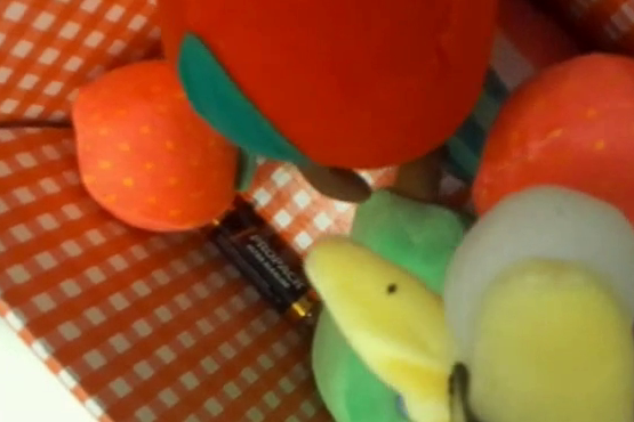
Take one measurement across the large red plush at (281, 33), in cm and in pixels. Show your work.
Actual span ≈ 7.2 cm
Endpoints: (163, 33), (492, 33)
Span in the image = 492 - 163 = 329 px
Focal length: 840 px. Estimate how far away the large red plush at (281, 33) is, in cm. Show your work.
Distance from the camera = focal length × actual span / span in the image = 840 × 7.2 / 329 = 18.4 cm
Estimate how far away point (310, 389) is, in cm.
29.6
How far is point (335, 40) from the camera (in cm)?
17.2
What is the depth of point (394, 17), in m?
0.173
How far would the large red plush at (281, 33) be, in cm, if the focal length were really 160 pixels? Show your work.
Distance from the camera = focal length × actual span / span in the image = 160 × 7.2 / 329 = 3.5 cm
